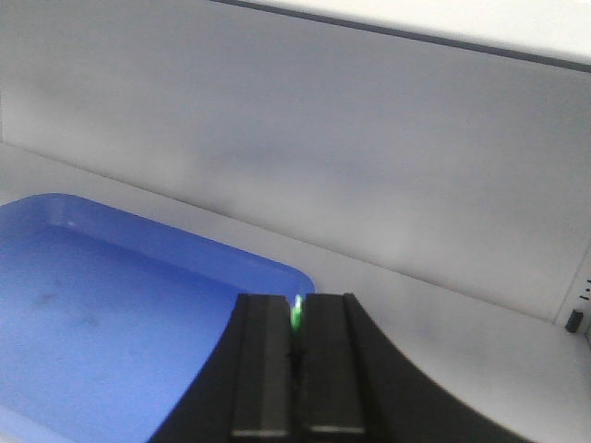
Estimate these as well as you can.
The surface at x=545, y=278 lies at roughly 0.51 m from the camera.
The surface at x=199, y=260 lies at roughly 0.47 m from the camera.
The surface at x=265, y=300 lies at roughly 0.11 m from the camera.
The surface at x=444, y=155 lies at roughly 0.51 m from the camera.
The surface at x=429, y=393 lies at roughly 0.07 m from the camera.
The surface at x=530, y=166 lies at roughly 0.49 m from the camera.
